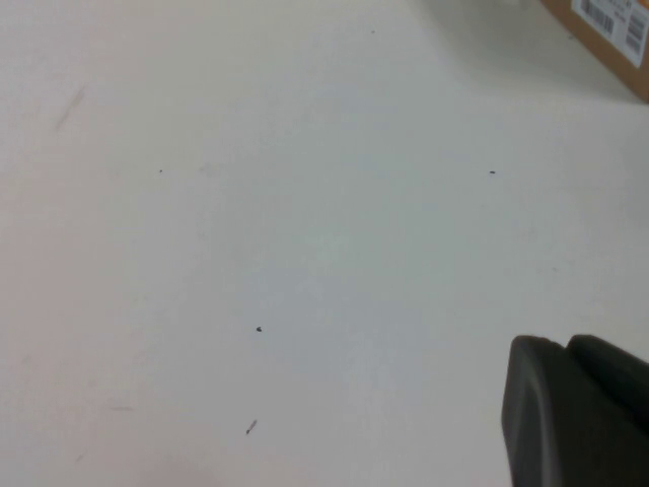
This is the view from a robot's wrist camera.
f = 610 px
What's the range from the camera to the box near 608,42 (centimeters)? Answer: 36.6 centimeters
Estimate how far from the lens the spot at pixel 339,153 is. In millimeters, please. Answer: 360 millimeters
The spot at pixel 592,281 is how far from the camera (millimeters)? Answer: 292 millimeters
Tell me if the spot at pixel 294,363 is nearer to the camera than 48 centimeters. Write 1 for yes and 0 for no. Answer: 1
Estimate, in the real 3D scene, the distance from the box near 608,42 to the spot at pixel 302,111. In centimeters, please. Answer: 18.6 centimeters
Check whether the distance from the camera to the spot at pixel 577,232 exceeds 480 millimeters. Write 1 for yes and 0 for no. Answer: 0
